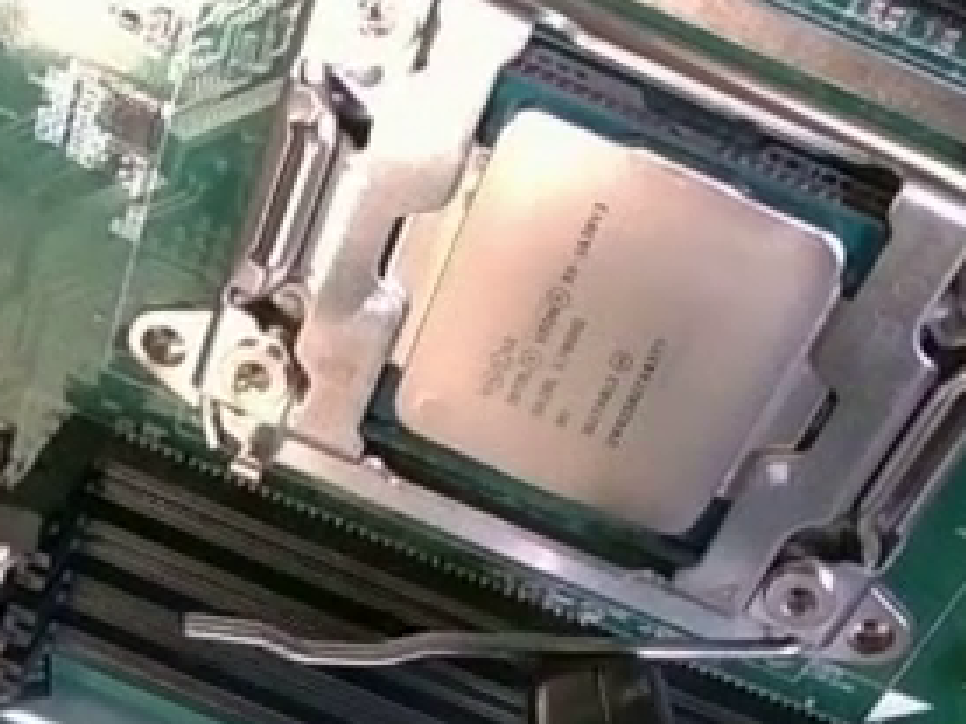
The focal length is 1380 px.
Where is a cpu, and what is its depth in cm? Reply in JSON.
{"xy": [617, 341], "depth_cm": 14.7}
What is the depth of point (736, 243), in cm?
14.0
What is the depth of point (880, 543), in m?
0.158
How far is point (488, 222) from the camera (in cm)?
14.4
